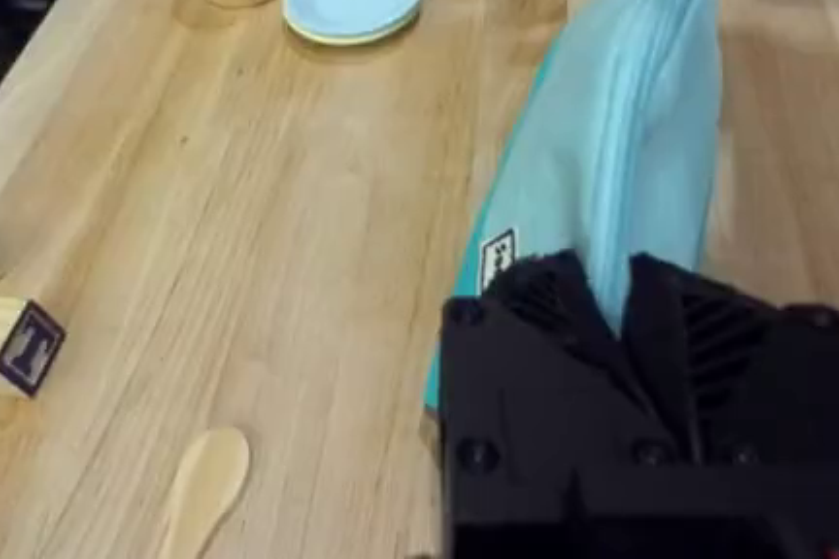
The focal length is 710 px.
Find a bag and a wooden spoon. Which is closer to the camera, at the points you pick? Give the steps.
Bag: at (639, 132), depth: about 22.1 cm
Wooden spoon: at (202, 482), depth: about 24.8 cm
Depths: 22.1 < 24.8
Closer to the camera: bag
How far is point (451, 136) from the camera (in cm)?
34.3
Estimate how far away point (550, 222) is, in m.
0.215
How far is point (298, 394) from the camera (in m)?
0.268
